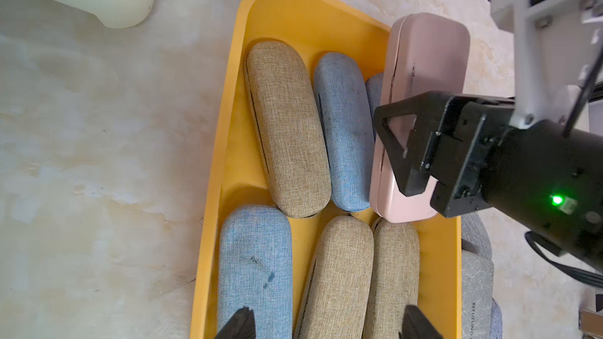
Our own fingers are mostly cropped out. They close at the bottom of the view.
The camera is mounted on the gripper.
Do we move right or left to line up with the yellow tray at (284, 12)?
left

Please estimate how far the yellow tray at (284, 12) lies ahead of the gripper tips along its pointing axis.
20.8 centimeters

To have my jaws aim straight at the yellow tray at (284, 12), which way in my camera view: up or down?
up

